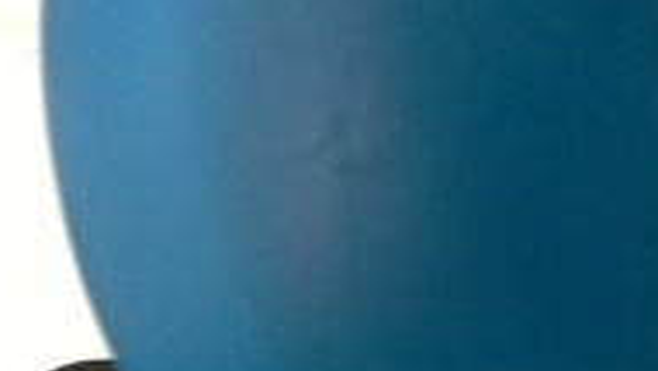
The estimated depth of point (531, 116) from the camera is 4.6 cm.
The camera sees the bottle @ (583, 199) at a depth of 4.7 cm.
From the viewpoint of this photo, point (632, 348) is 5.0 cm away.
